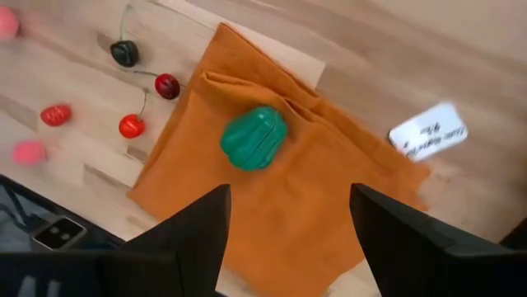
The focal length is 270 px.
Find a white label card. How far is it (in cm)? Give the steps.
Position in the image: (428, 131)
Edge pixels: (417, 113), (436, 152)
Apparent size = √((436 - 417)² + (152 - 113)²) = 43 px
Actual size ≈ 3.7 cm
Depth = focal length × actual size / apparent size = 270 × 3.7 / 43 = 23.2 cm
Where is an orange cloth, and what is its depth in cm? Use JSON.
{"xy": [280, 205], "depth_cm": 27.2}
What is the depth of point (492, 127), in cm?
20.5
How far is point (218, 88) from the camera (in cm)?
22.6
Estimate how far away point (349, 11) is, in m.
0.199
